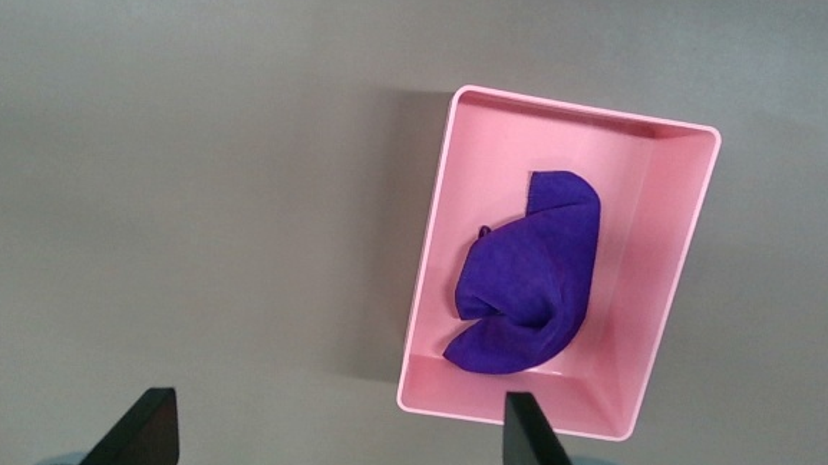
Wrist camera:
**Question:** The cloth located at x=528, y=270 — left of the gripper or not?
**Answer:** No

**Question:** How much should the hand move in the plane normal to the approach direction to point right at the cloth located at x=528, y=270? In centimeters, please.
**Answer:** 16.6 centimeters right and 6.0 centimeters down

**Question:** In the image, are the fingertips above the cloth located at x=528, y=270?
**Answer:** No

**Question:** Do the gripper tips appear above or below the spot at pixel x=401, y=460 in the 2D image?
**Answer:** Above

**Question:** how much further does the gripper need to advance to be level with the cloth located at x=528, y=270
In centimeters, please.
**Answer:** 41.0 centimeters

